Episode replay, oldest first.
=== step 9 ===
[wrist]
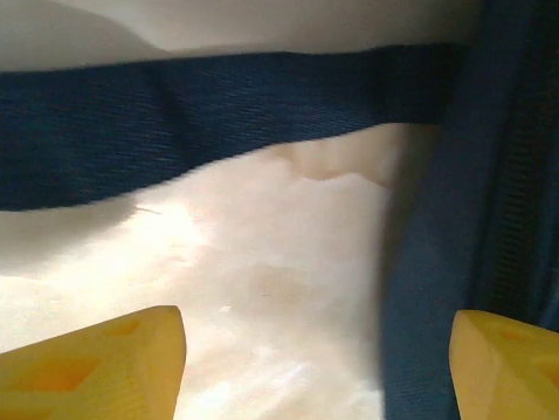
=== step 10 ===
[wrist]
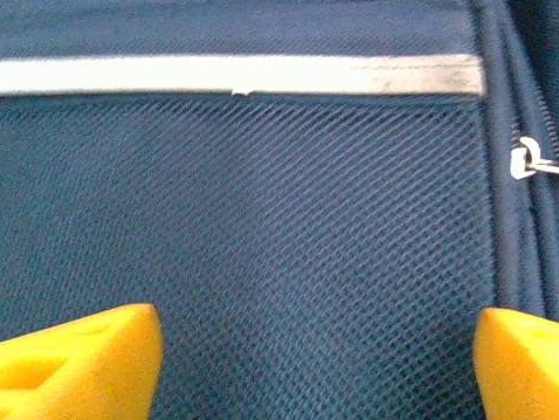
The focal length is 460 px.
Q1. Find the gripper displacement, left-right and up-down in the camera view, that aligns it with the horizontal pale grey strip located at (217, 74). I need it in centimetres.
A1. left by 2.7 / up by 4.0

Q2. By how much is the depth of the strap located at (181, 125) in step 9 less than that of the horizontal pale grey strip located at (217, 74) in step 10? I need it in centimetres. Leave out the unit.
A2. 2.5

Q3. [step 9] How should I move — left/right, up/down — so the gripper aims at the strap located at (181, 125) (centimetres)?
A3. left by 2.9 / up by 3.6

